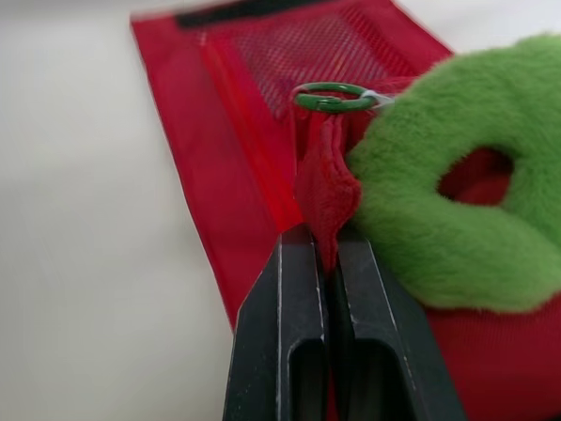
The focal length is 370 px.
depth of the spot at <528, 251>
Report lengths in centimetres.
7.9 centimetres or so.
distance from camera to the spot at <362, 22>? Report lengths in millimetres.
254 millimetres from the camera.
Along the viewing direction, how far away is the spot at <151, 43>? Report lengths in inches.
The camera is 9.4 inches from the spot at <151, 43>.
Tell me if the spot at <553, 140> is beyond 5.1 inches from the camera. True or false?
False
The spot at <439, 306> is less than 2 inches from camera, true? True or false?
False
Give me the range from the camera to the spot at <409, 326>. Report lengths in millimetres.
That's 60 millimetres.
